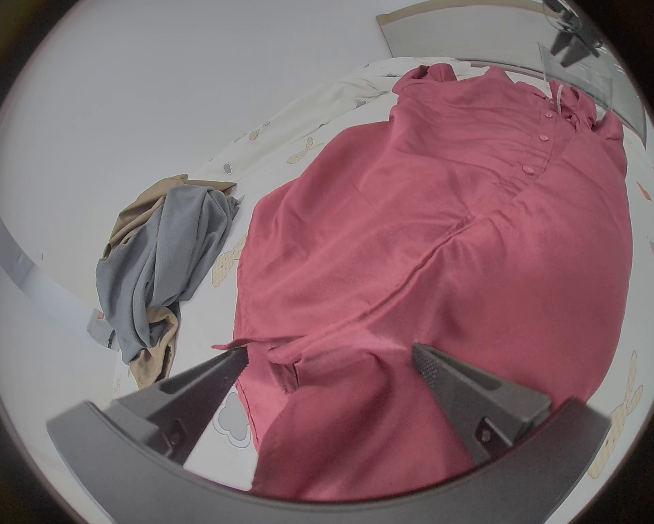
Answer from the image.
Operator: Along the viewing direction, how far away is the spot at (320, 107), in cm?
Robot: Around 39.6 centimeters.
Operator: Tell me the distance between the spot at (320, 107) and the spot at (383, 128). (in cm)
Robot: Around 33.7 centimeters.
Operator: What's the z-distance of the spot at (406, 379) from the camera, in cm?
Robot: Around 7.1 centimeters.
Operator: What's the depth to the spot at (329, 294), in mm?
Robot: Around 110 millimeters.
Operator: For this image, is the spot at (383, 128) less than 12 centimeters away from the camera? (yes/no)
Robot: No.
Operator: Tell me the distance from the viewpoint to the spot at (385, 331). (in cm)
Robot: Around 8.2 centimeters.
